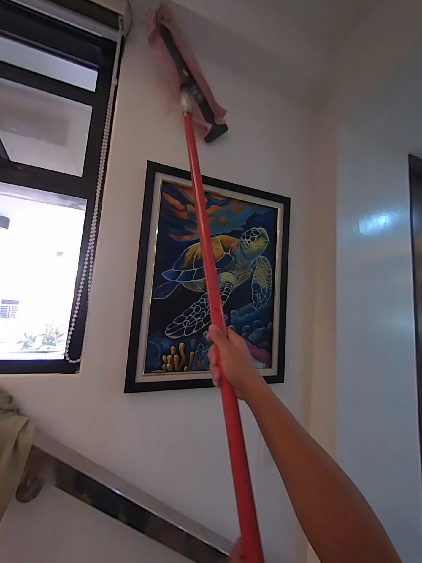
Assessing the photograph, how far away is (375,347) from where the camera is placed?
3.455 ft

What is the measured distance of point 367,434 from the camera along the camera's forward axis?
100.8 centimetres

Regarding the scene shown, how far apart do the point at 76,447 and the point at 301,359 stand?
79.0 centimetres

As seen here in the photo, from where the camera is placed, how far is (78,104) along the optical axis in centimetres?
100.2

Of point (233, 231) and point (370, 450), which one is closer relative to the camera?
point (233, 231)

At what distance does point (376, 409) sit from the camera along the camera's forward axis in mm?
989

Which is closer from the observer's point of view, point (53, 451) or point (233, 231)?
point (53, 451)

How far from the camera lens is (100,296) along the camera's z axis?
0.65 m

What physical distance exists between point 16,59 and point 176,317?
111.8cm

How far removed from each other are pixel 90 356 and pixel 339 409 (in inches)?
50.23

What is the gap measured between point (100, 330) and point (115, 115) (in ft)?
2.27

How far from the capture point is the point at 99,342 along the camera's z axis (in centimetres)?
63.1

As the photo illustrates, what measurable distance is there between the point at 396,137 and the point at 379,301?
28.52 inches

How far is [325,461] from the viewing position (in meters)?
0.26

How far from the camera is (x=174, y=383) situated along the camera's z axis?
65.2cm

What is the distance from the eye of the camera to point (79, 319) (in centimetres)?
55.4

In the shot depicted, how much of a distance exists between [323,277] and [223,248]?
0.42m

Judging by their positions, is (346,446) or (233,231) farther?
(346,446)

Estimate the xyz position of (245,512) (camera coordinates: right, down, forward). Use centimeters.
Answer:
(4.5, 29.8, 27.3)

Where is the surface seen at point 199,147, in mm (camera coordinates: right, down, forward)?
(-42, -481, 759)

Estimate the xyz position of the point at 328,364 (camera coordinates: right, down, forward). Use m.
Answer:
(0.419, 0.294, 0.750)

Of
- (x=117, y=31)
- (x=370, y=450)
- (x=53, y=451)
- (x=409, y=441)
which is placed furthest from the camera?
(x=370, y=450)

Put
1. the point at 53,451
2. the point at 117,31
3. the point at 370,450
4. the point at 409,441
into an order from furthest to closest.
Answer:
the point at 370,450 → the point at 409,441 → the point at 117,31 → the point at 53,451
